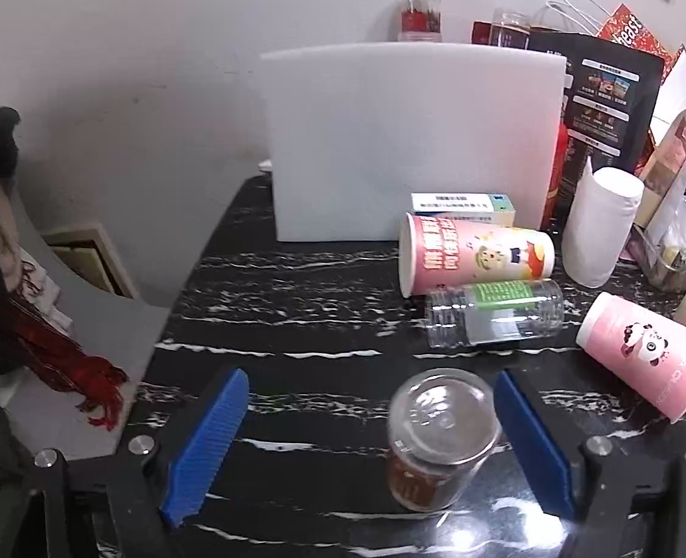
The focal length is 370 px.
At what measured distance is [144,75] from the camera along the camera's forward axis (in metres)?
0.562

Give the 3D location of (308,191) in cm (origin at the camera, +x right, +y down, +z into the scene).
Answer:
(-4.5, -11.2, 46.6)

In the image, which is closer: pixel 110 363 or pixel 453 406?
pixel 453 406

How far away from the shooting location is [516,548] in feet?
0.659

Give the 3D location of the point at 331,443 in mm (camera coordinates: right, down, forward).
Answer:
(-11, 138, 292)

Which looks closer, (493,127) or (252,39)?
(493,127)

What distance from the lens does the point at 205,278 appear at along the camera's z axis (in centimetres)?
46.6

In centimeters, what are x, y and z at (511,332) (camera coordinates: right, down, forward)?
(15.5, 5.1, 31.7)

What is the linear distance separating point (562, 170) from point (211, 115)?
59.6 cm

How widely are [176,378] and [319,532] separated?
0.696ft

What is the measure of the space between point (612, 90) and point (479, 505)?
496 millimetres

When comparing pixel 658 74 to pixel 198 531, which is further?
pixel 658 74

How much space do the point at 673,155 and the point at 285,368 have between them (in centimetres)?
53.8

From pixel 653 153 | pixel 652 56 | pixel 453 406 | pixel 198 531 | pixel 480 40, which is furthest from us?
pixel 480 40

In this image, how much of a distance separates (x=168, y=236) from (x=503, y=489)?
82.1cm

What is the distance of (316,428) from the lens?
0.995ft

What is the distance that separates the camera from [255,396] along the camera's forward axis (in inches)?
13.06

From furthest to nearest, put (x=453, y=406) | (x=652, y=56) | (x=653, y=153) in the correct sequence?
(x=653, y=153)
(x=652, y=56)
(x=453, y=406)

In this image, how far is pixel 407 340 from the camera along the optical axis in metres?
0.366

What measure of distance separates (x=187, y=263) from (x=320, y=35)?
0.599 meters

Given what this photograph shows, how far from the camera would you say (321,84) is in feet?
1.254

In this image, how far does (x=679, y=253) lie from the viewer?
0.309 metres

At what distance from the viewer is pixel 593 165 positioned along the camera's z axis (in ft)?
1.305
